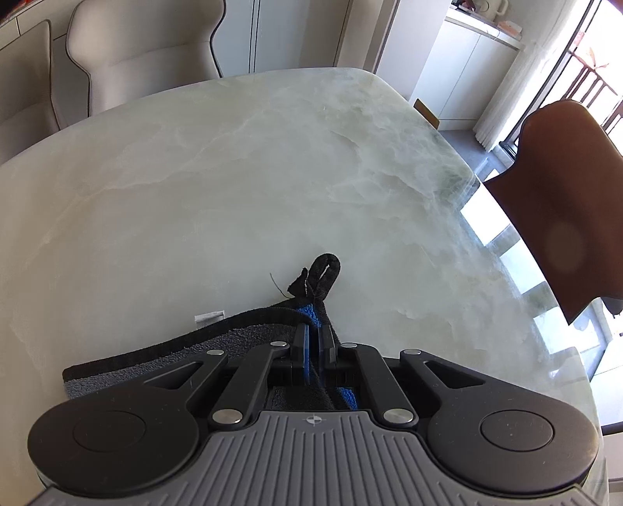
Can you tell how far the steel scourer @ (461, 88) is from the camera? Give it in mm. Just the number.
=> not found
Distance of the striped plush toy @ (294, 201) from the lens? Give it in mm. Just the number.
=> not found
